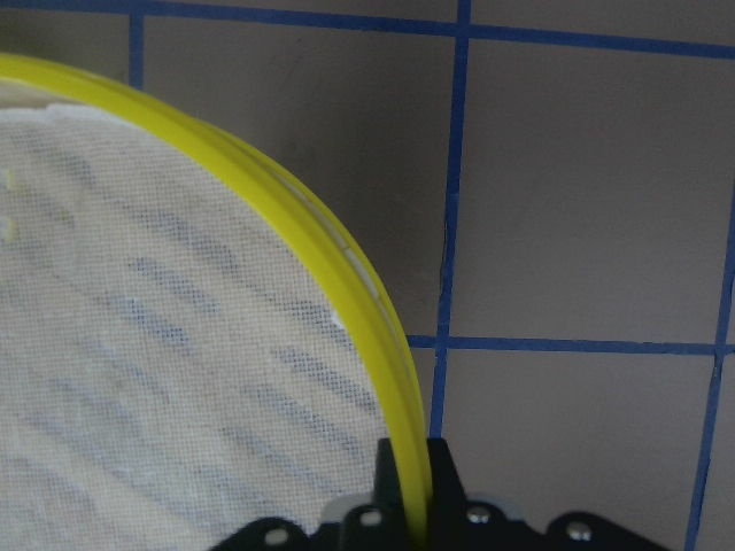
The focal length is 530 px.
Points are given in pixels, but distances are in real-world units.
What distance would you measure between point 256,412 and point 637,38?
0.408 m

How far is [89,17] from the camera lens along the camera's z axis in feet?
1.226

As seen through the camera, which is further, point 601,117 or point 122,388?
point 601,117

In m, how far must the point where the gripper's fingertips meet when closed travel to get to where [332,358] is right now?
0.043

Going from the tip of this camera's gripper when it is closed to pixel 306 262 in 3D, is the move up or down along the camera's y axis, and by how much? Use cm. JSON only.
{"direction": "up", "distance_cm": 6.2}

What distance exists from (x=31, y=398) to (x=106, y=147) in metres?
0.078

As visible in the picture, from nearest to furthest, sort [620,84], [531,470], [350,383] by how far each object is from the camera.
[350,383], [620,84], [531,470]

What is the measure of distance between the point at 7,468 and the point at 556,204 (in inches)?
14.98

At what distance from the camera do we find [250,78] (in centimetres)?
38.8

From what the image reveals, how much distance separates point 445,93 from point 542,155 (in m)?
0.090

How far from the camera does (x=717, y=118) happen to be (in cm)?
41.8

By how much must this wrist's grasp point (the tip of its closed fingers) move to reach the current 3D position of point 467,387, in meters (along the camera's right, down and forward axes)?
(0.066, 0.035, 0.276)

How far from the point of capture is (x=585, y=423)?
448mm

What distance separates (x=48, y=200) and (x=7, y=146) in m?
0.018

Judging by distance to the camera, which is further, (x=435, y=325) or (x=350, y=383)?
(x=435, y=325)

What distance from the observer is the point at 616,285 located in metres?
0.432

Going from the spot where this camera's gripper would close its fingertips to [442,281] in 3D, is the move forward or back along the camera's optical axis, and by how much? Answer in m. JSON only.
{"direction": "forward", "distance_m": 0.261}

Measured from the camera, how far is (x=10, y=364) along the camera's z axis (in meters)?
0.155

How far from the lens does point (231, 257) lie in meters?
0.150

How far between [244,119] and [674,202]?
34.4 centimetres

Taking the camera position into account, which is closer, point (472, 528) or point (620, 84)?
point (472, 528)

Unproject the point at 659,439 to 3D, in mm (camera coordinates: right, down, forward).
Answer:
(245, 144, 455)

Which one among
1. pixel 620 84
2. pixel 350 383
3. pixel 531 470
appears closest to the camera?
pixel 350 383

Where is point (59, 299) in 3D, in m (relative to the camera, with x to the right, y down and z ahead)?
(-0.091, 0.008, 0.153)

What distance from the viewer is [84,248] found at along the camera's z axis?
15.2 centimetres

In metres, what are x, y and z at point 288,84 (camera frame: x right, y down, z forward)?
(-0.063, -0.138, 0.390)

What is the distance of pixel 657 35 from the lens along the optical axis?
0.405m
